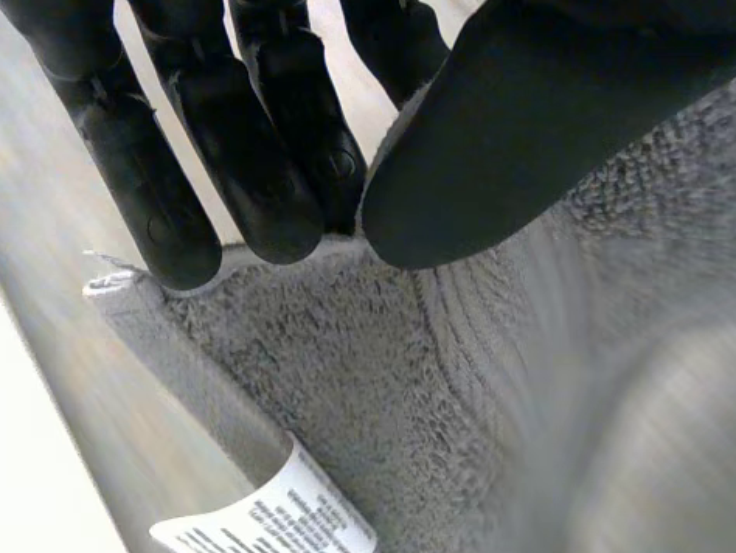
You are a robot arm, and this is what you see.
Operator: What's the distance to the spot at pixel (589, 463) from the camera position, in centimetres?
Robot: Maybe 51.6 cm.
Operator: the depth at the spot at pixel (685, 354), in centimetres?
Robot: It's about 52.1 cm away.
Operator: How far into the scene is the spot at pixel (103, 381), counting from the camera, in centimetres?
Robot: Close to 62.2 cm.
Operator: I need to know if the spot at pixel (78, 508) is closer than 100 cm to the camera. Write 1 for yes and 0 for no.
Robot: 1
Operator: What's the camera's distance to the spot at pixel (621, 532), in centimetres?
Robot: 50.1 cm.
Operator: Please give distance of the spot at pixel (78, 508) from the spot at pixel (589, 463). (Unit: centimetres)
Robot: Estimated: 48.3 cm.
